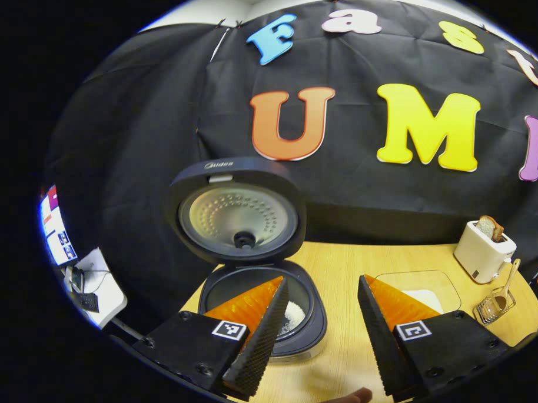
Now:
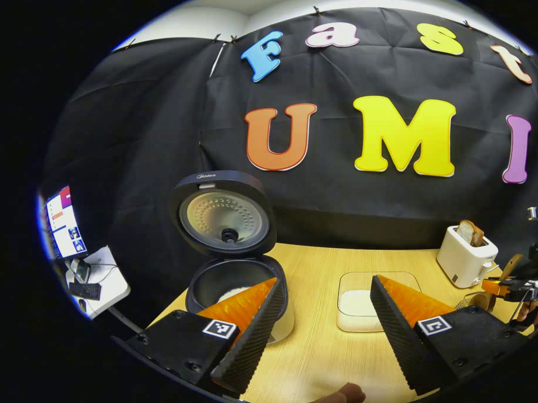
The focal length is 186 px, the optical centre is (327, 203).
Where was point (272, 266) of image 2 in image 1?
[292, 272]
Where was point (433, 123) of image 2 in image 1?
[459, 117]
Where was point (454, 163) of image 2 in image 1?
[477, 158]
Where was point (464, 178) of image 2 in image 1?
[484, 174]
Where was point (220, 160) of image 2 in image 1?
[220, 149]
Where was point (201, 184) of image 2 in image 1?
[211, 176]
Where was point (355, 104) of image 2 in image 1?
[379, 91]
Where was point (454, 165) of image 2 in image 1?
[477, 160]
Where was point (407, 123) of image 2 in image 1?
[433, 114]
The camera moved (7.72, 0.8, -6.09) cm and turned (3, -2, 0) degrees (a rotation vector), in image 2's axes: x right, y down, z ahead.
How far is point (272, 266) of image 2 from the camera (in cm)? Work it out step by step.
Match in image 1: (292, 272)
Lens distortion: too large to triangulate
Depth ≈ 37.9 cm
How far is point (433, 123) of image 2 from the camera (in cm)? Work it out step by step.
Match in image 1: (459, 117)
Lens distortion: too large to triangulate
Depth ≈ 45.1 cm
